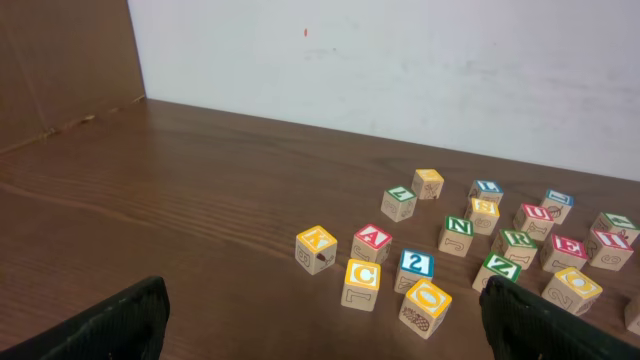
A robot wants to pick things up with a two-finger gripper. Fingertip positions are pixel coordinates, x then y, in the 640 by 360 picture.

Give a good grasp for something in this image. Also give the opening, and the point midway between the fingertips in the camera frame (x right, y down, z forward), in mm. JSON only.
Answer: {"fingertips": [[390, 303], [450, 309]], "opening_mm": 53, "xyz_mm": [86, 112, 286]}

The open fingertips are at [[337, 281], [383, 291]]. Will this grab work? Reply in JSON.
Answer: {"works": true}

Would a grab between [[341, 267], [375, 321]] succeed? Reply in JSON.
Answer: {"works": true}

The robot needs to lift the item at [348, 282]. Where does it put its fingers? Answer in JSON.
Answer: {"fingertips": [[332, 284], [387, 297]]}

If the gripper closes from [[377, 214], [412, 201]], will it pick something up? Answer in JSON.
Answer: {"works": true}

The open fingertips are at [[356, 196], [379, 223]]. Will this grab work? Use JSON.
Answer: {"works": false, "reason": "misses"}

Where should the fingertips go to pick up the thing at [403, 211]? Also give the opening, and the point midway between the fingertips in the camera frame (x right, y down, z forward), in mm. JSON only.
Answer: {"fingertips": [[377, 198], [406, 224]], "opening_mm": 58, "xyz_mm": [85, 38, 404]}

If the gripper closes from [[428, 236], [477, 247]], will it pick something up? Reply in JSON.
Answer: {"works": true}

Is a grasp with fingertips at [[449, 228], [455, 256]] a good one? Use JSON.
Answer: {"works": true}

